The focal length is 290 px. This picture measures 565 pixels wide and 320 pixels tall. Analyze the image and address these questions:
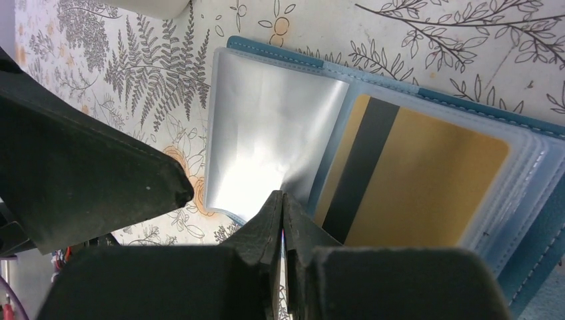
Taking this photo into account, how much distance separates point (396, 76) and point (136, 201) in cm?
10.5

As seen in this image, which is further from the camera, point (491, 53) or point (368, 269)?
point (491, 53)

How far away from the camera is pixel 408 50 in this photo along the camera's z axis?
0.113 meters

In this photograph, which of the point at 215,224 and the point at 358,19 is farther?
the point at 215,224

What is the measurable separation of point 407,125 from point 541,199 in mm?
45

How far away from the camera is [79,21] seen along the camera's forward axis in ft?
0.980

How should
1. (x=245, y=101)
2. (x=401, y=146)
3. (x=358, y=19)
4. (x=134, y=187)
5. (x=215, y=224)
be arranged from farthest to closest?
(x=215, y=224) > (x=245, y=101) > (x=358, y=19) > (x=401, y=146) > (x=134, y=187)

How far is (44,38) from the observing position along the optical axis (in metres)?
0.370

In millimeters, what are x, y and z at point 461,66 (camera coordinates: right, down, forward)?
(63, -35, 103)

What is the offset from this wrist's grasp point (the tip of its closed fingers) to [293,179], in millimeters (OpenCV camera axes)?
(5, -10, -2)

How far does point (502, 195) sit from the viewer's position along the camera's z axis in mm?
89

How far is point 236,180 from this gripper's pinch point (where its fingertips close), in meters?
0.035

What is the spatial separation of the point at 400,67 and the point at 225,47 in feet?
0.326

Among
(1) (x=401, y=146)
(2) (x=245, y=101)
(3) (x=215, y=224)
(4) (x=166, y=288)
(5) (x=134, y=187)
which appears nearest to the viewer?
(4) (x=166, y=288)

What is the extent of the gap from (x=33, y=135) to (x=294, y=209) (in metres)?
0.088

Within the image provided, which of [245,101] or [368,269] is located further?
[245,101]

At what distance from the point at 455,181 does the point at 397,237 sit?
29 mm

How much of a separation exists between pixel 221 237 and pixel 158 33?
15.7 centimetres

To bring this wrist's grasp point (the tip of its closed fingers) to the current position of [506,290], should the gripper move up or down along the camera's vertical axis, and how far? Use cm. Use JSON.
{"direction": "down", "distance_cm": 2.5}

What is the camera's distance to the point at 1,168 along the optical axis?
0.302ft

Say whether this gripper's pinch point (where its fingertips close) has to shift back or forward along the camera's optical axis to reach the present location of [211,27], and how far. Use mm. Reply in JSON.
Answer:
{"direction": "forward", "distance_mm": 30}

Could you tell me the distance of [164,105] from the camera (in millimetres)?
218

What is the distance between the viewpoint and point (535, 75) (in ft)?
0.299

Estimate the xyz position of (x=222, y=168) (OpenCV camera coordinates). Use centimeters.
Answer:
(-3.8, 0.3, 17.4)

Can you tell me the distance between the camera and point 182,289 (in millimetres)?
31

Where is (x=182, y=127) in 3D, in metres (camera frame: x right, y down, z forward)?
(-0.073, -0.026, 0.206)

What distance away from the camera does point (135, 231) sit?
26.5cm
